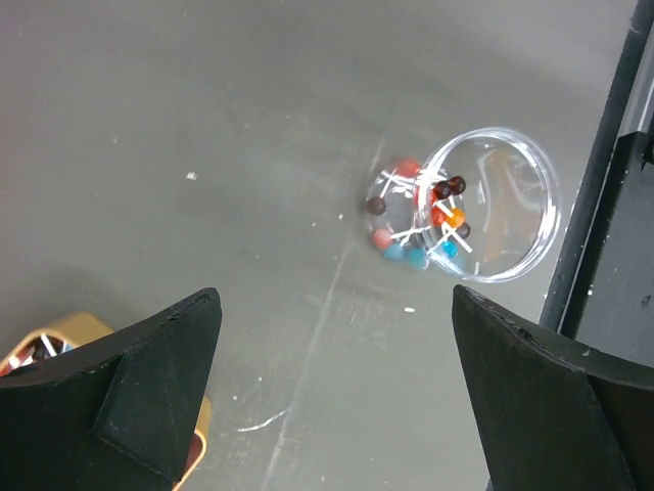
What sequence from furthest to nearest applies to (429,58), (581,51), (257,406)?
(581,51), (429,58), (257,406)

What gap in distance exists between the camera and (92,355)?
0.280 ft

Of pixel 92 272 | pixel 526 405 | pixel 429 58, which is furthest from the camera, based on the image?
pixel 429 58

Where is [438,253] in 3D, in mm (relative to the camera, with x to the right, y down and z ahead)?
(83, 5, 312)

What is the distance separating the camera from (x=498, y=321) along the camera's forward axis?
107 mm

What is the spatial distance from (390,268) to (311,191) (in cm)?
8.4

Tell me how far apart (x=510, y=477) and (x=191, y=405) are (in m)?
0.090

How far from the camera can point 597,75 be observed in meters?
0.343

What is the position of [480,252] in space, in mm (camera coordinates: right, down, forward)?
(120, 5, 323)

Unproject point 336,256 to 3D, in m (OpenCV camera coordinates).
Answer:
(0.003, 0.007, 0.294)

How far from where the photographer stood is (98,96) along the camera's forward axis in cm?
25.3

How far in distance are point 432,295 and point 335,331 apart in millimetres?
82

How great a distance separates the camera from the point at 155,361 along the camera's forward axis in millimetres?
97

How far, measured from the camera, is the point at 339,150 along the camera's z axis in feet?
0.957

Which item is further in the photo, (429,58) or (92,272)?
(429,58)

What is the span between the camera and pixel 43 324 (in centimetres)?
25.1

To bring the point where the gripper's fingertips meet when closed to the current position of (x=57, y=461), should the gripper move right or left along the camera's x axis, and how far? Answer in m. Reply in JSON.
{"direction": "left", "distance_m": 0.047}

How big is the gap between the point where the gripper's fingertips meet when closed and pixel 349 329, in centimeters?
15.6

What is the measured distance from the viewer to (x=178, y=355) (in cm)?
11.1

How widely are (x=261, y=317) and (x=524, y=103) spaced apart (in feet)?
0.892

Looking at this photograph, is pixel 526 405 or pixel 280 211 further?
pixel 280 211

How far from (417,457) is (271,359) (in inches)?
5.73

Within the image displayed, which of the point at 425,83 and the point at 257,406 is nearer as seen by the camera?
the point at 257,406

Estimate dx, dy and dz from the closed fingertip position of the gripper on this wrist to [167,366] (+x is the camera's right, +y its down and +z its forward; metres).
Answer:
(-0.044, 0.012, -0.046)

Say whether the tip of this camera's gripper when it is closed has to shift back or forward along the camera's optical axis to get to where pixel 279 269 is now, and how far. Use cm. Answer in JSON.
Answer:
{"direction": "forward", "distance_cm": 13.6}

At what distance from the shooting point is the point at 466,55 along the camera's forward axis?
0.312m

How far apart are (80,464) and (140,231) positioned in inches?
8.41
